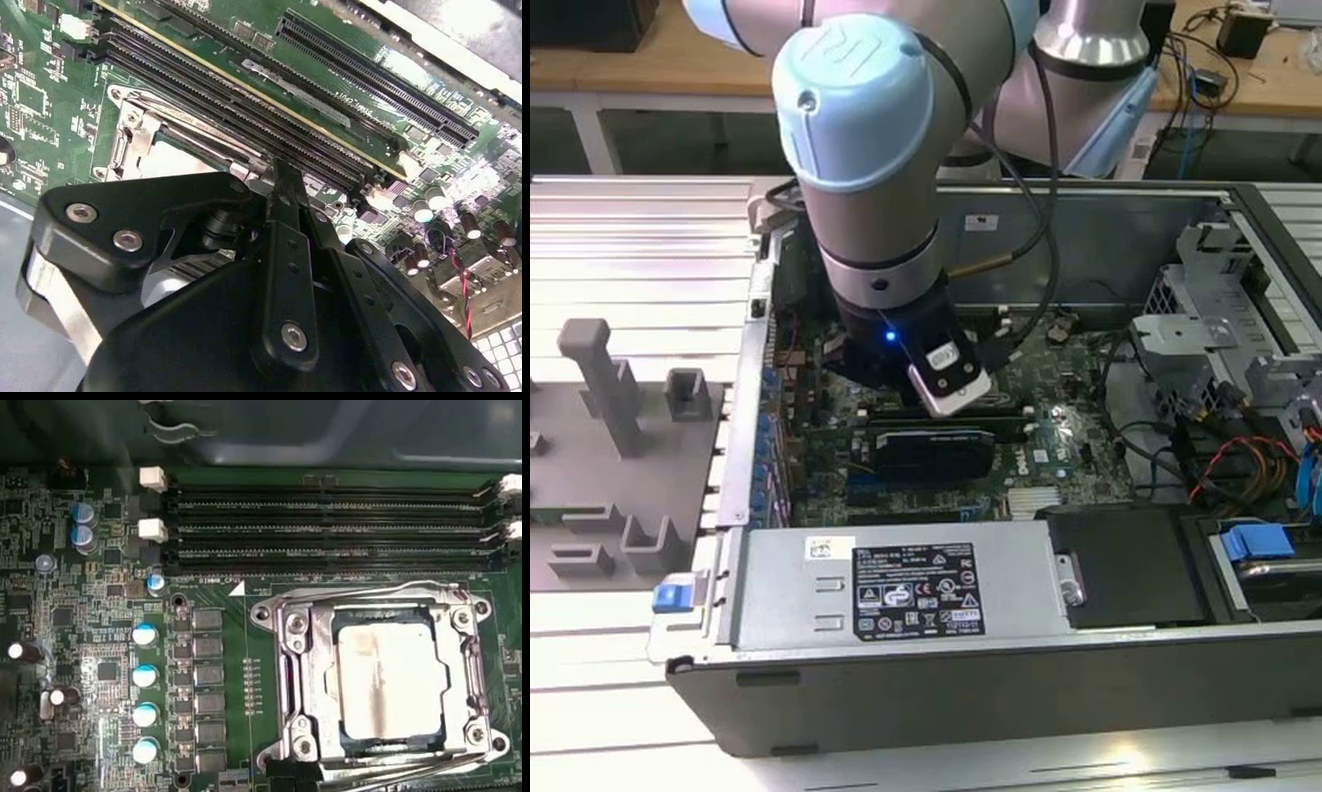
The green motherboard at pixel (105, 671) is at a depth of 17 centimetres.
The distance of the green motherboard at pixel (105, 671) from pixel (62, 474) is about 8 centimetres.
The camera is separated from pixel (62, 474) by 18 centimetres.
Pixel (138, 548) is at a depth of 18 centimetres.
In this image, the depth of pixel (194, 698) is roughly 17 centimetres.
